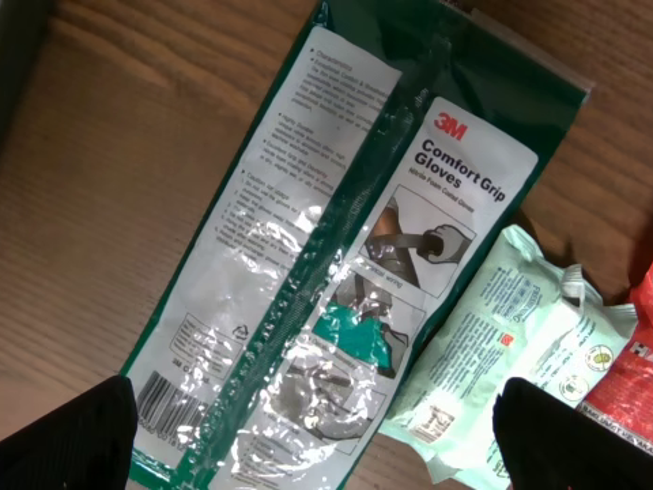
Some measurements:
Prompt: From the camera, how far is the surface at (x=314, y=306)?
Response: Roughly 8.8 in.

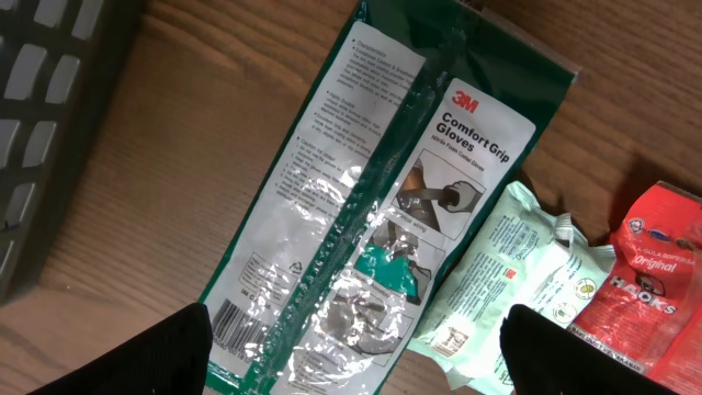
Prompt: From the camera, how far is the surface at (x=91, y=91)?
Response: Roughly 8.3 in.

